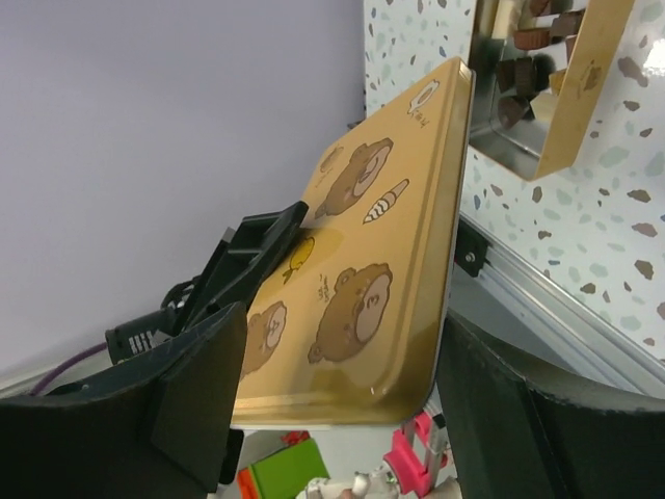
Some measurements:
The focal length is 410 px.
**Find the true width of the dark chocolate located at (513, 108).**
It measures about 1.1 inches.

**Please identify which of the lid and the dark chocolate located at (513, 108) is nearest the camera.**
The lid, by the look of it.

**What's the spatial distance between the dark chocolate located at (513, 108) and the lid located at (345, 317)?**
That's roughly 14.2 inches.

